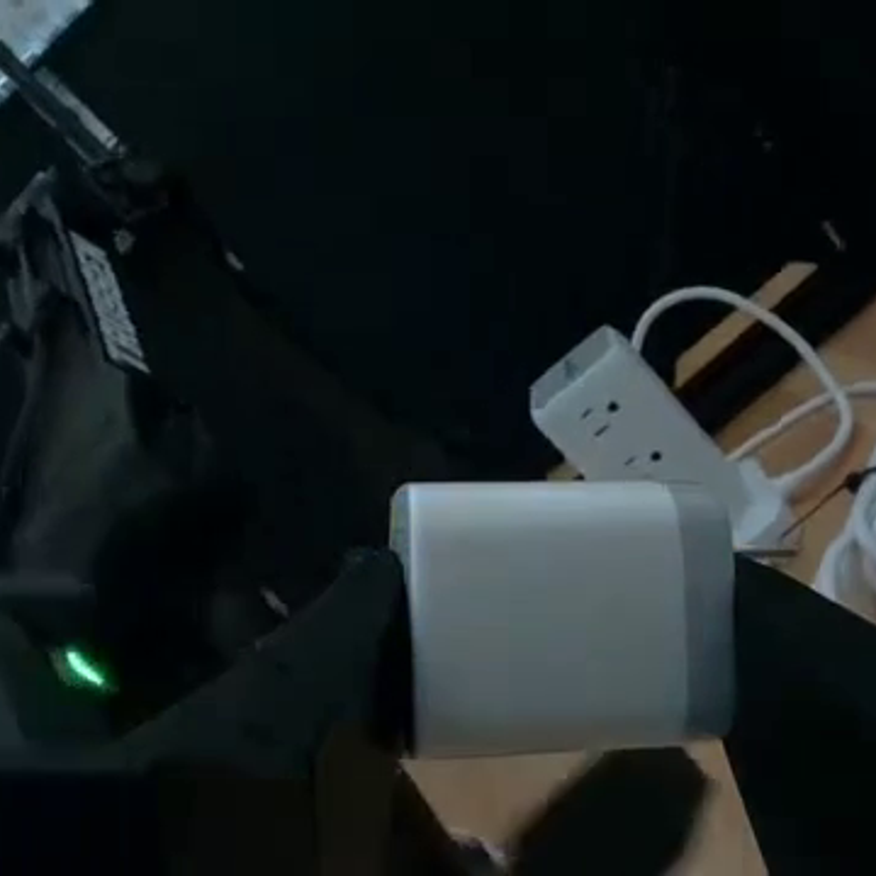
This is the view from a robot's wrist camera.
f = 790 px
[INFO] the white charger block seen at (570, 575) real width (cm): 3.6
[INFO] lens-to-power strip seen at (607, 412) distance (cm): 40.8
